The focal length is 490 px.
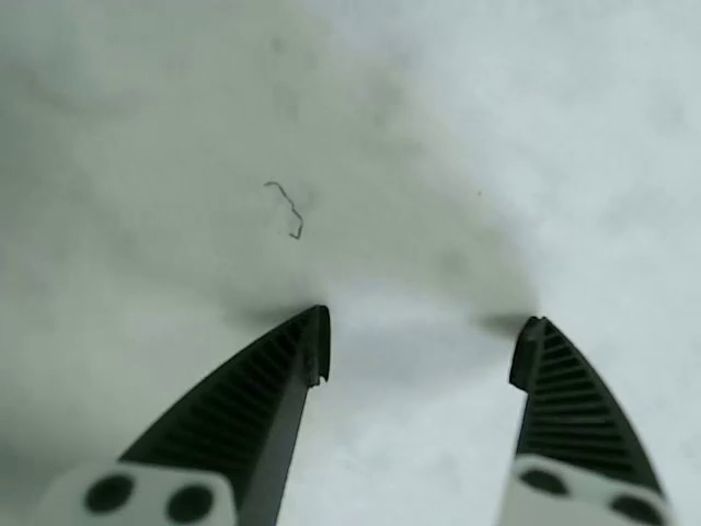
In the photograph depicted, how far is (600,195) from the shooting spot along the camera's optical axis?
0.370 feet

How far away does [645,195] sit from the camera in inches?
4.45

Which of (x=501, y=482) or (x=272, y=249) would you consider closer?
(x=272, y=249)

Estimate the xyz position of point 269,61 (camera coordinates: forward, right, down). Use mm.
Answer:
(101, -19, -41)

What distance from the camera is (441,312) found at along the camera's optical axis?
0.403 ft

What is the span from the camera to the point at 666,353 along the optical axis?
0.13 meters

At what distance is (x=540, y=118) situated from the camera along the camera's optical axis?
0.348 ft

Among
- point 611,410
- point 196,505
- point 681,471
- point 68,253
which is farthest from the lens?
point 681,471

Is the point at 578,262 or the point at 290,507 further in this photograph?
the point at 290,507

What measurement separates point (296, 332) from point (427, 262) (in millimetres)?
35

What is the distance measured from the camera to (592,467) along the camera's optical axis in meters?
0.08

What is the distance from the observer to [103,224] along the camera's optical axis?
0.11 meters

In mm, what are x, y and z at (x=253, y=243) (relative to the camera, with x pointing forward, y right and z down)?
(115, -25, -5)

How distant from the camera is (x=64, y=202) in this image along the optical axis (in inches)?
4.34

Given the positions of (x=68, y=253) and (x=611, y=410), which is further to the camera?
(x=68, y=253)

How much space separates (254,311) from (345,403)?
0.04m

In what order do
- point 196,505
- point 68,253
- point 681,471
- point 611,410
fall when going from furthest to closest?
point 681,471
point 68,253
point 611,410
point 196,505

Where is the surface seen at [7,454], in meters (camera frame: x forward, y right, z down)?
(0.136, -0.098, 0.053)

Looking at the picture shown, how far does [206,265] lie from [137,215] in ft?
0.06

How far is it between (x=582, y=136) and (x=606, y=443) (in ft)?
0.21

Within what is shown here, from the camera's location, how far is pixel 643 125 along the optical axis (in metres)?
0.11

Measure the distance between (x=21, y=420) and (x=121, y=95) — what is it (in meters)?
0.09

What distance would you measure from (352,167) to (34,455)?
11.9cm
